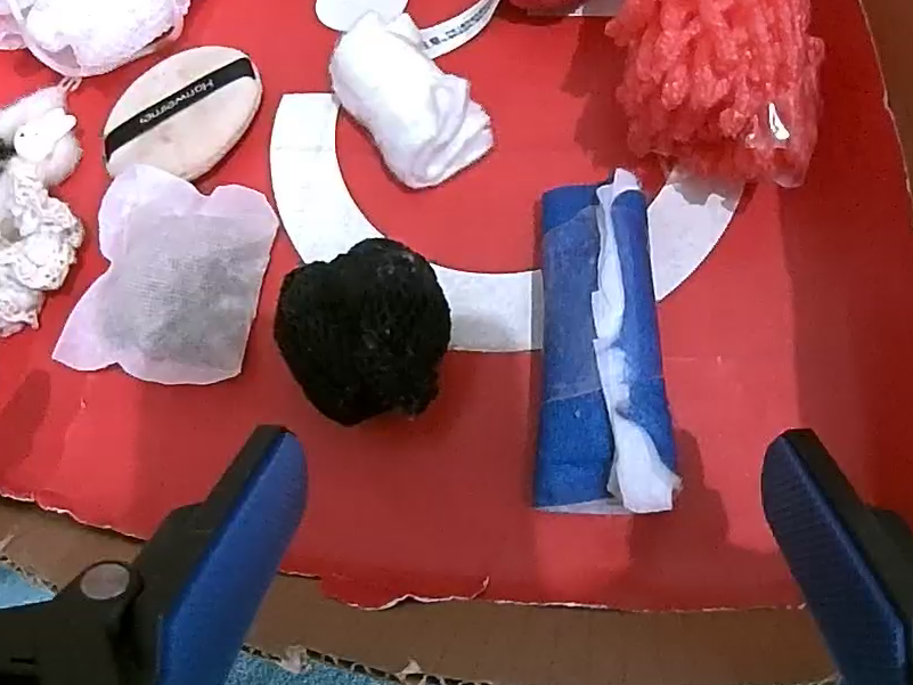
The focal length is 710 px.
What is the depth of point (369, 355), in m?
0.14
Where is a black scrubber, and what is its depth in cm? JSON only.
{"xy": [361, 319], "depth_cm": 13.7}
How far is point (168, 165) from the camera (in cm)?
18.0
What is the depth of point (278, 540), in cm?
9.5
